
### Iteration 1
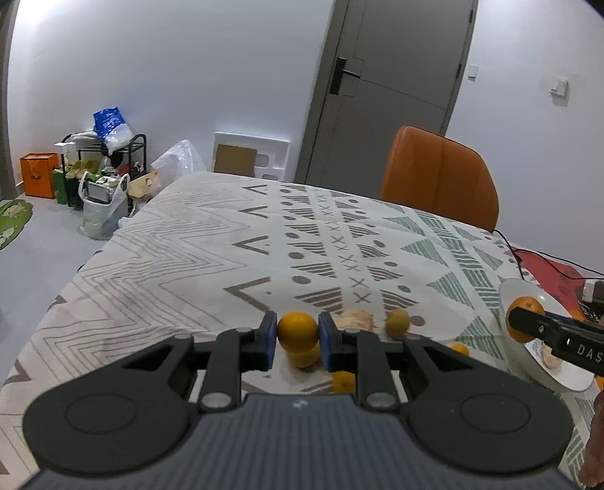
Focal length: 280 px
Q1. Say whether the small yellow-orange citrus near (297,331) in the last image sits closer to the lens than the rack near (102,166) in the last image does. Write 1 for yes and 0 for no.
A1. 1

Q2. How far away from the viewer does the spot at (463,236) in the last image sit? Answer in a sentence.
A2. Measured from the camera, the spot at (463,236) in the last image is 49.0 centimeters away.


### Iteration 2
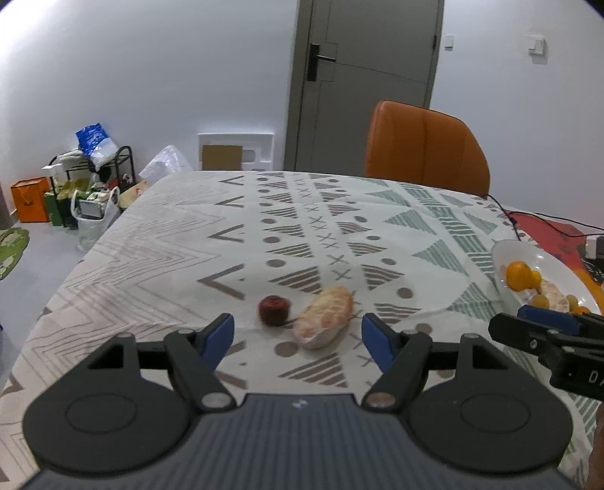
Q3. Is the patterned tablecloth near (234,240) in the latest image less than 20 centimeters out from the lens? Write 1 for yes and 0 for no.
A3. 0

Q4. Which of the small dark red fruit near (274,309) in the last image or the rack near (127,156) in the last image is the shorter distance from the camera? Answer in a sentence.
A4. For the small dark red fruit near (274,309) in the last image versus the rack near (127,156) in the last image, closer to the camera is the small dark red fruit.

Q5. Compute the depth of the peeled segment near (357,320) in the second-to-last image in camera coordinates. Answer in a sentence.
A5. Looking through the camera, the peeled segment near (357,320) in the second-to-last image is about 24.1 centimeters away.

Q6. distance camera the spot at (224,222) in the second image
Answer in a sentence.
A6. Along the camera's viewing axis, the spot at (224,222) in the second image is 34.0 centimeters out.

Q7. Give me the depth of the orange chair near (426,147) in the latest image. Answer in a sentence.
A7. The orange chair near (426,147) in the latest image appears at a camera distance of 76.3 centimeters.

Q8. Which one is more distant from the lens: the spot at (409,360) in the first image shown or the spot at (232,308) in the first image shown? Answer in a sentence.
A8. Comparing the spot at (232,308) in the first image shown and the spot at (409,360) in the first image shown, the more distant object is the spot at (232,308) in the first image shown.

